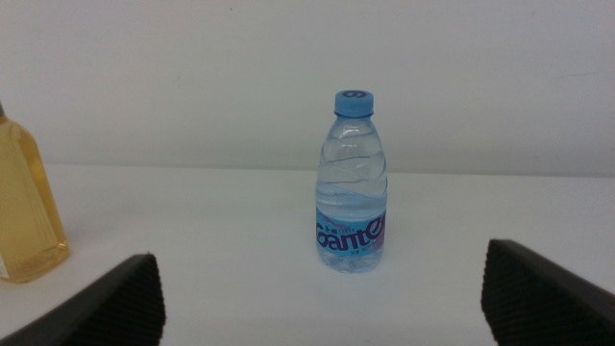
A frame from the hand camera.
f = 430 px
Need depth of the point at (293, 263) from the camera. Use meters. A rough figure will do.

0.42 meters.

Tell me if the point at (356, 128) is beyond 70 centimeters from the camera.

No.

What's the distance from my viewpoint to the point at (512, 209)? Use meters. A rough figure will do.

0.51 meters.

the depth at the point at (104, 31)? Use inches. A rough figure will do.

24 inches.

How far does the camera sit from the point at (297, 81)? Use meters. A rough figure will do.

0.61 meters.

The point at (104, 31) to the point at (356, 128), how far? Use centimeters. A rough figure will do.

44 centimeters.

